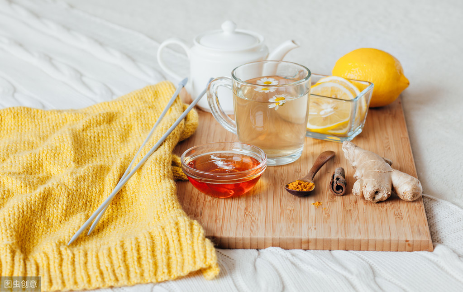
Depth of the whole lemon @ (374, 73) from the viewer? [inches] Tell me briefly.
The camera is 34 inches from the whole lemon @ (374, 73).
Measure the ginger root @ (379, 176) to the glass mug @ (266, 107), straight line. [inches] Tell me briefly.
I'd say 5 inches.
How far away from the viewer does the glass mug @ (266, 107) sit? [inches] Tell me briefly.
The glass mug @ (266, 107) sits about 29 inches away.
How far into the scene is the ginger root @ (379, 176), counting from the camera? [inches] Tell me briefly.
I'd estimate 27 inches.
In this picture, how far from the camera is the metal knitting needle @ (137, 166)? [inches] Tell me briefly.
Looks like 28 inches.
Could you tell me how far apart the white teapot @ (221, 58) and the glass bowl of honey @ (223, 168) really are? [inches] Tell me briefly.
8 inches or so.
Estimate depth: the white teapot @ (221, 58). [inches] Tell me briefly.
Approximately 34 inches.
